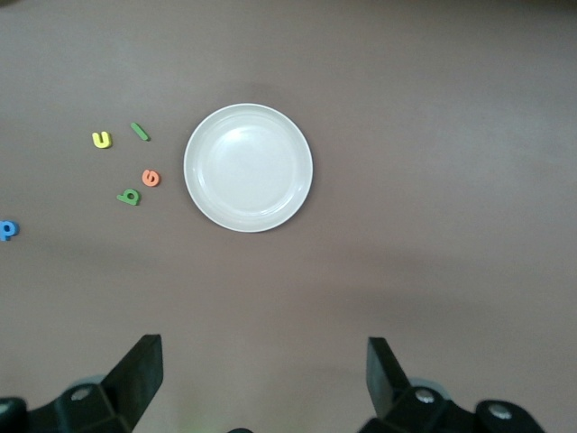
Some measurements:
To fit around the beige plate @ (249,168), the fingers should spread 20 cm.
